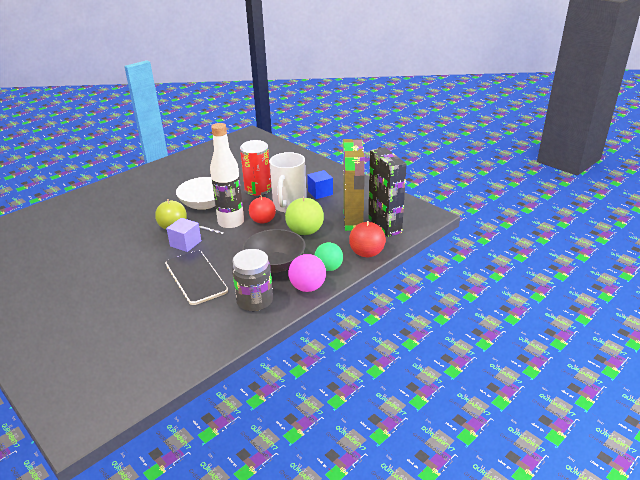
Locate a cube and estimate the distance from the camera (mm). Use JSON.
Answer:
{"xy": [320, 184], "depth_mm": 1380}

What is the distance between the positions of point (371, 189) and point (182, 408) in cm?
109.6

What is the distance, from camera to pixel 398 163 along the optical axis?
46.03 inches

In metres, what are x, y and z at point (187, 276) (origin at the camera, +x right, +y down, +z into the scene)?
(-0.260, 0.072, 1.140)

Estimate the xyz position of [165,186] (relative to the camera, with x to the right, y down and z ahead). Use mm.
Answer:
(-391, -135, 1468)

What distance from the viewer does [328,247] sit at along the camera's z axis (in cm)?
112.7

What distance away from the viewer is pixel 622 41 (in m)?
2.876

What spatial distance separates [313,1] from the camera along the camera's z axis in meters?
4.327

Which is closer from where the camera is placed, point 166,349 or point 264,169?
point 166,349

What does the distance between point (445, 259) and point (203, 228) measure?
5.007 ft

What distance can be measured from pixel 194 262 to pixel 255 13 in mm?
1553

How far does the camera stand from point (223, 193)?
4.099ft

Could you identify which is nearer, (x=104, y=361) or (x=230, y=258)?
(x=104, y=361)

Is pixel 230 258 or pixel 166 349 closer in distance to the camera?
pixel 166 349

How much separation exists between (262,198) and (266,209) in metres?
0.032

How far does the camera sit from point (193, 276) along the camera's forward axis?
1140 millimetres

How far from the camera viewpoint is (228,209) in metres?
1.272

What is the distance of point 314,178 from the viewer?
1387 mm
